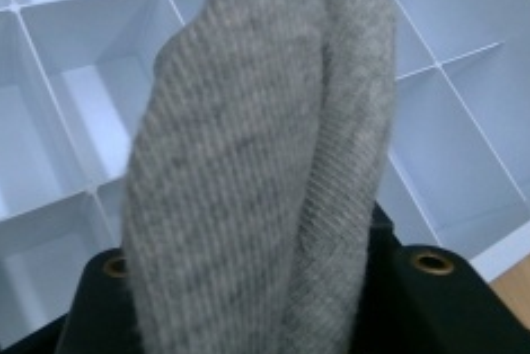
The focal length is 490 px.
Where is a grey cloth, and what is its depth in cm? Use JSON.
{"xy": [244, 224], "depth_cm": 5.6}
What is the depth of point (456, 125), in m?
0.237
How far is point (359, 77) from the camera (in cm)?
7.0
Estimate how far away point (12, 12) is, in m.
0.176
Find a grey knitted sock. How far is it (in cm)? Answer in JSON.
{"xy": [222, 156], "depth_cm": 5.6}
